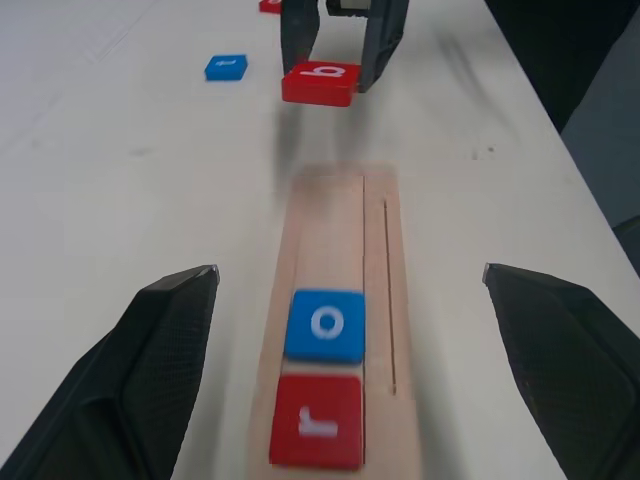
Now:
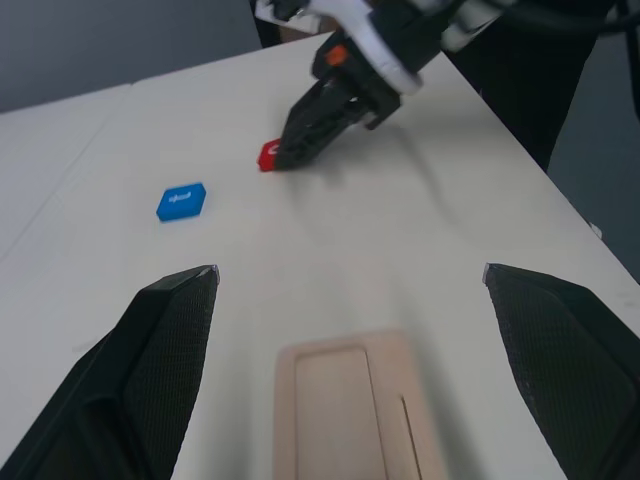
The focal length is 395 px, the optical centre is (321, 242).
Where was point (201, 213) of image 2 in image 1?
[242, 79]
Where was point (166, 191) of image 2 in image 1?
[214, 57]
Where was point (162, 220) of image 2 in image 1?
[208, 79]
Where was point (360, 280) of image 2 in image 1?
[371, 137]
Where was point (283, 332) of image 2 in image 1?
[304, 161]
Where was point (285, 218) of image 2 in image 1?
hidden
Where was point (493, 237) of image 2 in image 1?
[484, 124]
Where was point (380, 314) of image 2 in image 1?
[382, 159]
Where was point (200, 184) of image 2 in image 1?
[244, 56]
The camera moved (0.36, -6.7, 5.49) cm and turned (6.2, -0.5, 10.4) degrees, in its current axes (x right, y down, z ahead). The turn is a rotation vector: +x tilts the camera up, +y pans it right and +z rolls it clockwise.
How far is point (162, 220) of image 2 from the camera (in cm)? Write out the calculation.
Match in image 1: (208, 79)
Lens distortion: small
Without the rotation = (208, 79) rotated by (-6.2, 0.5, -10.4) degrees = (193, 149)
Disparity in y = 149 − 220 = -71 px
Pixels from centre = 149 − 242 = -93 px
Depth = (focal length × move down − pixels from centre × move ahead) ÷ disparity = (395 × (-6.7) − (-93) × 5.49) ÷ (-71) = (-2646.5 − (-510.57)) ÷ (-71) = -2135.93 ÷ (-71) = 30.1 cm
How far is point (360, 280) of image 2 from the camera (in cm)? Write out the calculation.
Match in image 1: (371, 137)
Lens distortion: small
Without the rotation = (371, 137) rotated by (-6.2, 0.5, -10.4) degrees = (358, 174)
Disparity in y = 174 − 280 = -106 px
Pixels from centre = 174 − 242 = -68 px
Depth = (focal length × move down − pixels from centre × move ahead) ÷ disparity = (395 × (-6.7) − (-68) × 5.49) ÷ (-106) = (-2646.5 − (-373.32)) ÷ (-106) = -2273.18 ÷ (-106) = 21.4 cm
